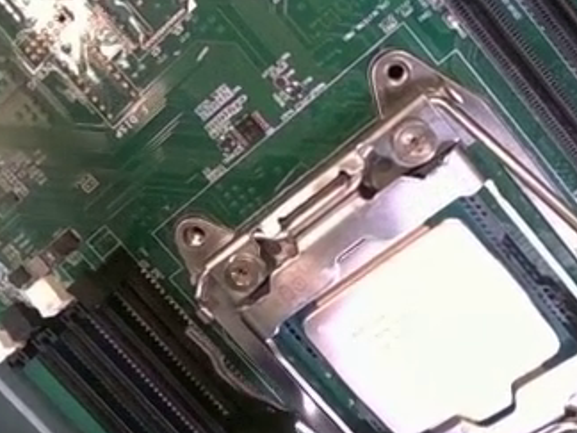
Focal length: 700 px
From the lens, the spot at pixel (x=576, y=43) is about 0.137 m away.
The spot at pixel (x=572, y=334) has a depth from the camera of 0.152 m.
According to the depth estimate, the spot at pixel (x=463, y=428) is 0.160 m from the camera.
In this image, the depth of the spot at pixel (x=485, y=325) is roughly 0.152 m.
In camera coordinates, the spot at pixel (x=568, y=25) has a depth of 0.137 m.
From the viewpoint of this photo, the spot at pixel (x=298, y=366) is 0.165 m away.
